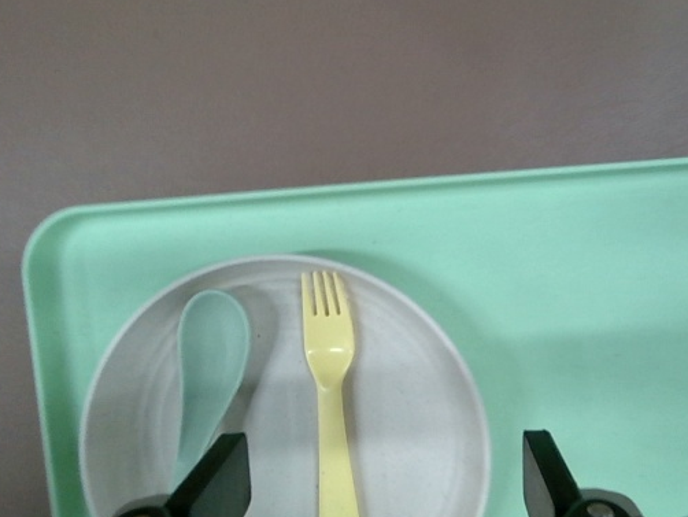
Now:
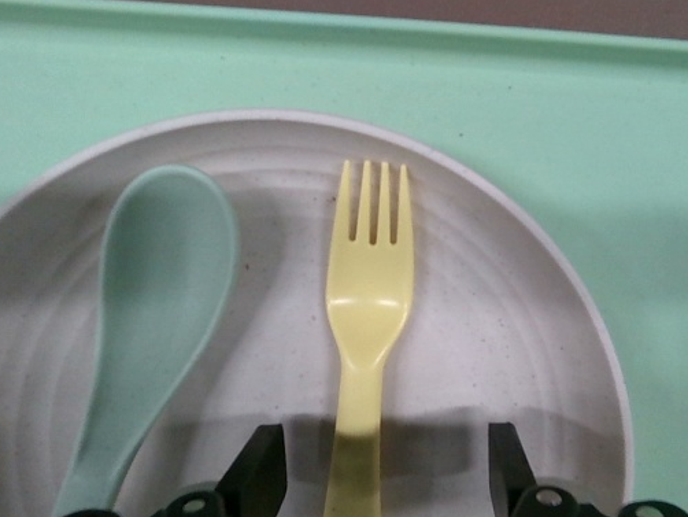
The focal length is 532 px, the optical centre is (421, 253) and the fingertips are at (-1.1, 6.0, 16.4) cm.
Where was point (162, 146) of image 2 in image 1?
[202, 279]
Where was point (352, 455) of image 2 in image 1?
[329, 438]
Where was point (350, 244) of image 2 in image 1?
[314, 317]
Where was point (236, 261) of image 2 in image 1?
[251, 333]
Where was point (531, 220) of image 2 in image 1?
[405, 297]
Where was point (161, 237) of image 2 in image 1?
[207, 324]
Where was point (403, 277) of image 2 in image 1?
[346, 333]
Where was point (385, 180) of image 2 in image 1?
[330, 277]
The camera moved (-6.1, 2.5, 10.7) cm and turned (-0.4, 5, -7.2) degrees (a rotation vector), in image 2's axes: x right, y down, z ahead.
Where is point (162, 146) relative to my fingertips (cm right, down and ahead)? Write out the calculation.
In image 1: (202, 279)
Lens distortion: small
With the camera's turn undone = (202, 279) rotated by (0.4, -5, 7.2) degrees = (144, 244)
Shift in y = 244 − 146 = 98 px
Pixels from centre = 244 − 253 = -9 px
Depth = (focal length × move down − pixels from centre × move ahead) / shift = (532 × 2.5 − (-9) × 10.7) / 98 = (1330 − (-96.3)) / 98 = 1426.3 / 98 = 14.6 cm
Right of the camera = (x − centre x) × depth / focal length = (162 − 421) × 14.6 / 532 = -7.1 cm
Down from the camera = (y − centre y) × depth / focal length = (146 − 253) × 14.6 / 532 = -2.9 cm
From the fingertips = (right, down, depth) − fingertips = (-7.1, -2.9, 14.6) − (-1.1, 6.0, 16.4) = (-6.0, -8.9, -1.8) cm
Between the fingers? no
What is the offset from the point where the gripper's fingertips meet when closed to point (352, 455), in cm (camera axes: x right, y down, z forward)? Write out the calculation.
In image 1: (329, 438)
Lens distortion: small
With the camera's turn undone = (329, 438) rotated by (0.4, -5, 7.2) degrees = (258, 422)
Shift in x = 258 − 352 = -94 px
Pixels from centre = 258 − 421 = -163 px
Depth = (focal length × move right − pixels from centre × move ahead) / shift = (532 × (-6.1) − (-163) × 10.7) / (-94) = (-3245.2 − (-1744.1)) / (-94) = -1501.1 / (-94) = 16.0 cm
Right of the camera = (x − centre x) × depth / focal length = (352 − 421) × 16.0 / 532 = -2.1 cm
Down from the camera = (y − centre y) × depth / focal length = (455 − 253) × 16.0 / 532 = 6.1 cm
From the fingertips = (right, down, depth) − fingertips = (-2.1, 6.1, 16.0) − (-1.1, 6.0, 16.4) = (-1.0, 0.1, -0.4) cm
Between the fingers? yes
